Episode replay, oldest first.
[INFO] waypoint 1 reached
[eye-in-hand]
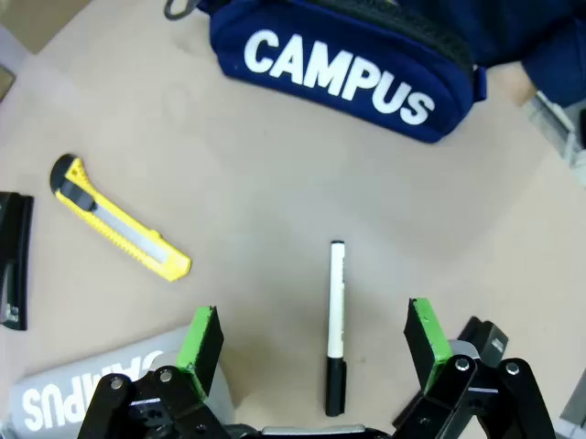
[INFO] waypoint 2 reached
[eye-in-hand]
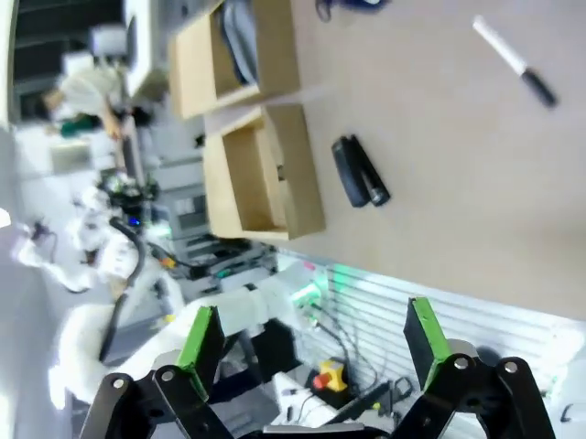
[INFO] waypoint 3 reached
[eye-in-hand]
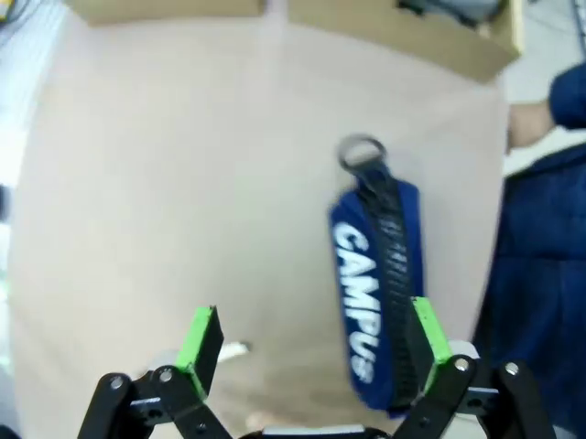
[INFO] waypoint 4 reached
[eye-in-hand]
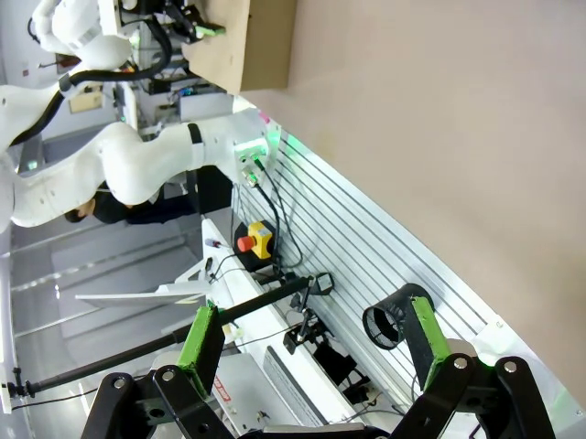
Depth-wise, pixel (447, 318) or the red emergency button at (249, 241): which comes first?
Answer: Pixel (447, 318)
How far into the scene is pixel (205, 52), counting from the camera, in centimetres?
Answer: Approx. 47.4 centimeters
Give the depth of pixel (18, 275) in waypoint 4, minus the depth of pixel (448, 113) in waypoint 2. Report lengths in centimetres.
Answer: 250.6 centimeters
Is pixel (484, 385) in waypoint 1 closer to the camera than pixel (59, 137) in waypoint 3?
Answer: Yep
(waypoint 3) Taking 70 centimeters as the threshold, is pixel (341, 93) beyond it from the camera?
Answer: Nope
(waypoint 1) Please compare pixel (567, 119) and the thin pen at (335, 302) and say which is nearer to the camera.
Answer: The thin pen at (335, 302)
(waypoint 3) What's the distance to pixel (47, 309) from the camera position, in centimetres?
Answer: Approx. 33.5 centimeters
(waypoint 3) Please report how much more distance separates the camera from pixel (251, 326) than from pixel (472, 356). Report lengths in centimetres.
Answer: Approx. 23.3 centimeters
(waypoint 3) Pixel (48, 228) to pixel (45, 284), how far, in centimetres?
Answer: Approx. 7.3 centimeters
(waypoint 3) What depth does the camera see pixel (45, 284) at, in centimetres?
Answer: Approx. 33.5 centimeters
